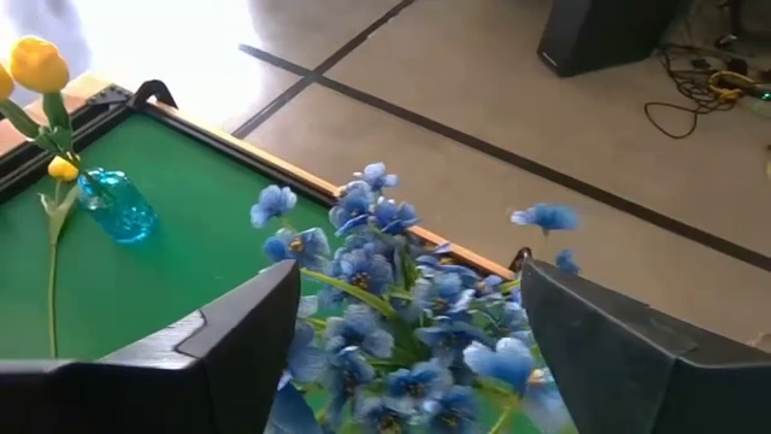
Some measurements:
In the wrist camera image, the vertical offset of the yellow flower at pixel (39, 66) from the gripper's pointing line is 0.06 metres up.
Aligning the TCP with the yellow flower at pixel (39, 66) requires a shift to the left.
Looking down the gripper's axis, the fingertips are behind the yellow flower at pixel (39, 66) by 0.21 metres.
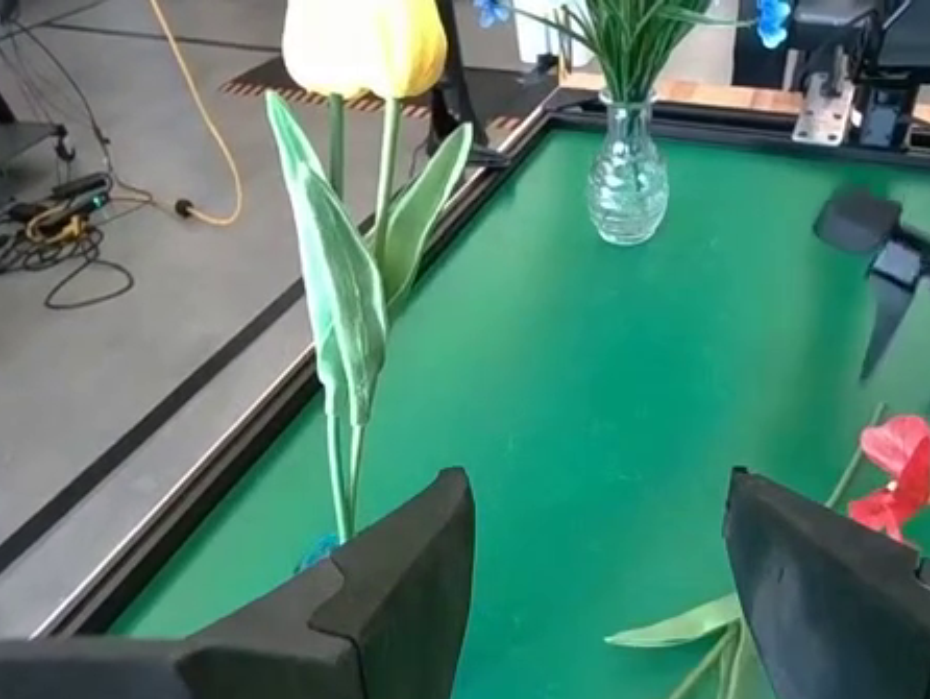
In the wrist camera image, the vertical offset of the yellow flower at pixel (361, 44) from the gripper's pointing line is 0.08 metres up.
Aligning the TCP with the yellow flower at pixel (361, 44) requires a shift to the left.
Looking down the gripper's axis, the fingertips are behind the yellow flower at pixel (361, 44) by 0.13 metres.
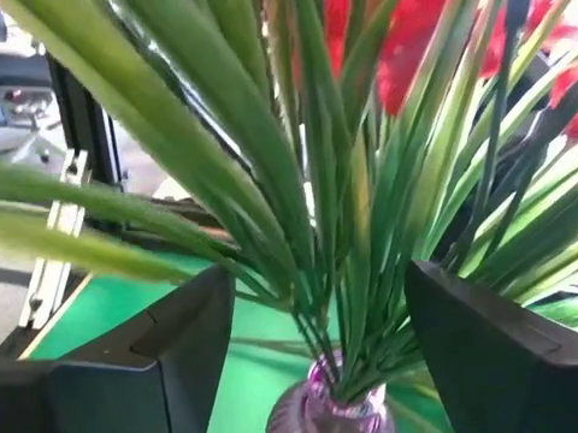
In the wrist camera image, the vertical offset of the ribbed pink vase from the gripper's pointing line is 0.08 metres down.
